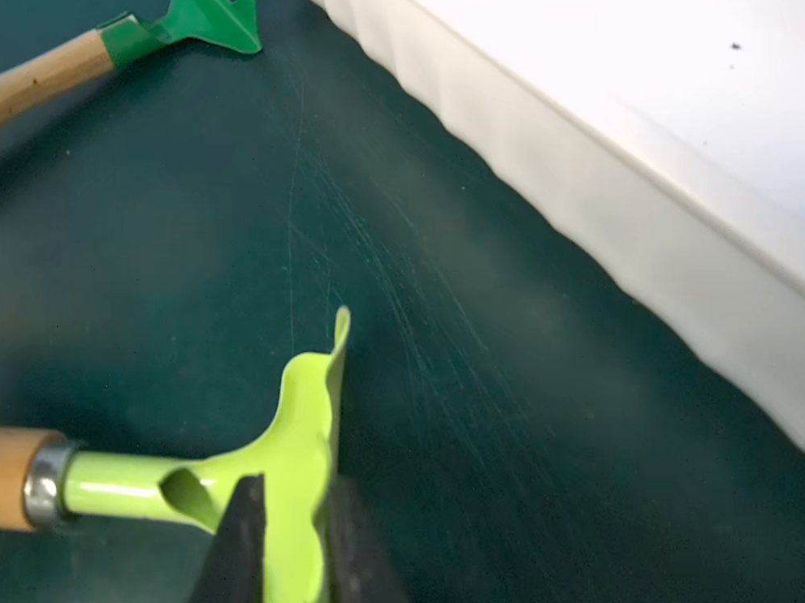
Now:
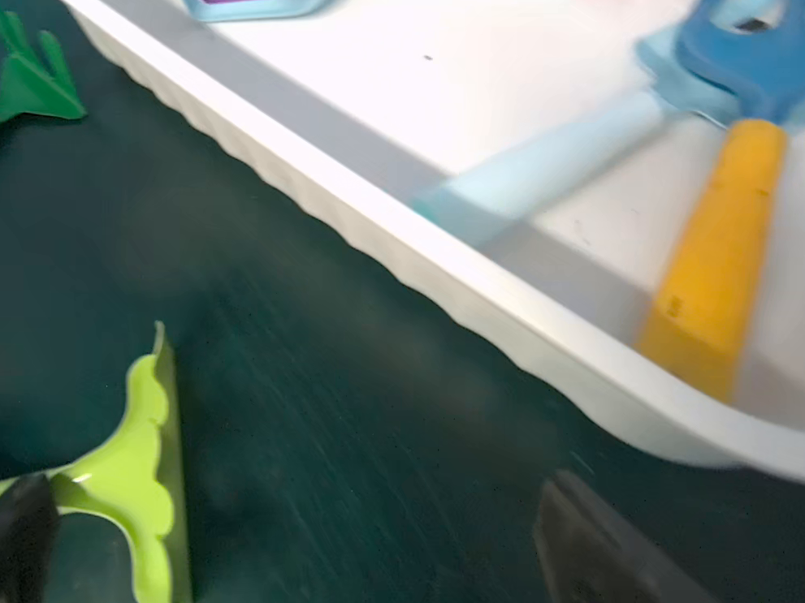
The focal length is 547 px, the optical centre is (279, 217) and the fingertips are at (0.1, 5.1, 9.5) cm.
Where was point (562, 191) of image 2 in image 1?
out of view
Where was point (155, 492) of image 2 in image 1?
[307, 540]
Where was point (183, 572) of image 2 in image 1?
out of view
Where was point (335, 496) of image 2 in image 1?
out of view
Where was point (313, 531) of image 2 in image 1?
out of view
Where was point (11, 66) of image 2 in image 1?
out of view
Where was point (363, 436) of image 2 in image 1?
[609, 564]
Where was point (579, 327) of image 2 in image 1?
out of view
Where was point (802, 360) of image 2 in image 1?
out of view
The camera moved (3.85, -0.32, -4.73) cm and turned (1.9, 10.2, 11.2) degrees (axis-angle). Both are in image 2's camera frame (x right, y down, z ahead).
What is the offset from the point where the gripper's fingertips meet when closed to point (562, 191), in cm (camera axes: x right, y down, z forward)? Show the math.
Same point in image 1: out of view, so can't triangulate
Depth ~ 21.4 cm
Right of the camera = (x - centre x) * depth / focal length = (562 - 279) * 21.4 / 547 = 11.1 cm
Down from the camera = (y - centre y) * depth / focal length = (191 - 217) * 21.4 / 547 = -1.0 cm
From the fingertips = (right, down, depth) - fingertips = (11.1, -1.0, 21.4) - (0.1, 5.1, 9.5) = (11.0, -6.1, 11.9) cm
Between the fingers? no
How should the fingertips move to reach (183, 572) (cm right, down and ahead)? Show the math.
Same point in image 1: out of view, so can't triangulate
Depth ~ 16.4 cm
Right of the camera ~ -2.9 cm
Down from the camera ~ 10.0 cm
From the fingertips = (right, down, depth) - fingertips = (-2.9, 10.0, 16.4) - (0.1, 5.1, 9.5) = (-3.0, 4.9, 6.9) cm
Between the fingers? no
